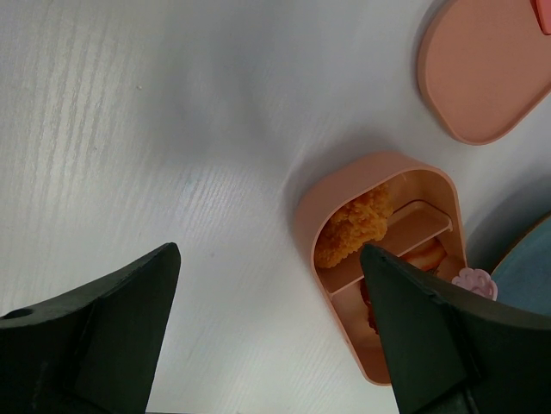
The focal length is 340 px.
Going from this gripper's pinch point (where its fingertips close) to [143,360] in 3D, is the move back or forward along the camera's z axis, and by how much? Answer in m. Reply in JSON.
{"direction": "back", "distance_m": 0.040}

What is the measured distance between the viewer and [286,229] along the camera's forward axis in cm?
23.1

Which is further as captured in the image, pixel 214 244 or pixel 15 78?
pixel 214 244

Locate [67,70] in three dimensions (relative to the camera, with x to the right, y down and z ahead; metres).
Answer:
(-0.100, -0.067, 0.158)

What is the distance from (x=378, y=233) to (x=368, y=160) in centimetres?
4.7

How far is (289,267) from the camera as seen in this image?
0.804 feet

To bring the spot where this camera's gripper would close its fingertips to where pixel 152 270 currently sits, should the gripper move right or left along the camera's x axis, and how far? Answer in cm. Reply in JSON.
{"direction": "left", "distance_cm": 4.1}

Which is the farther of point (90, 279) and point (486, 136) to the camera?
point (486, 136)

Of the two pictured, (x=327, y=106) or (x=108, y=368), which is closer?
(x=108, y=368)

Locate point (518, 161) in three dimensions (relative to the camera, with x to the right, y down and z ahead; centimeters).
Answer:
(19.3, -3.9, 26.5)

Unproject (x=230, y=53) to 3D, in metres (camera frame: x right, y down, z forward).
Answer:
(-0.024, -0.082, 0.175)

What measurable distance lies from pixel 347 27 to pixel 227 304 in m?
0.194

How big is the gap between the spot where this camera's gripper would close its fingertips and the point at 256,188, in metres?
0.071

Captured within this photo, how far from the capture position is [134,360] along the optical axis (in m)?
0.102

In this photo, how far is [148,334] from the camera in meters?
0.113

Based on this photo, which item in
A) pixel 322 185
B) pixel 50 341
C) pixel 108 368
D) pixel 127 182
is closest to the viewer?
pixel 50 341

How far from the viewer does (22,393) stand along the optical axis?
0.060 metres

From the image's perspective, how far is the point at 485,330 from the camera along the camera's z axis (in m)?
0.065

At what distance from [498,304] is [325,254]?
0.137 metres

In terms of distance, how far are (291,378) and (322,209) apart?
0.184m

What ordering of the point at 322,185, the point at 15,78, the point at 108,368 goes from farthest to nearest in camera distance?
1. the point at 322,185
2. the point at 15,78
3. the point at 108,368

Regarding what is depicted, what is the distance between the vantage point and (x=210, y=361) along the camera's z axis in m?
0.263

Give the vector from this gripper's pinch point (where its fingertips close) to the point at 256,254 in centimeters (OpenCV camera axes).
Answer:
(-1.2, 1.2, 8.3)

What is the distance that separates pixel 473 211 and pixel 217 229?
209 millimetres

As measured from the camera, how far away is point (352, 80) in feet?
0.654

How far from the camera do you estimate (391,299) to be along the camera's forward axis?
0.116 metres

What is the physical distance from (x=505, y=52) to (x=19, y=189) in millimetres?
300
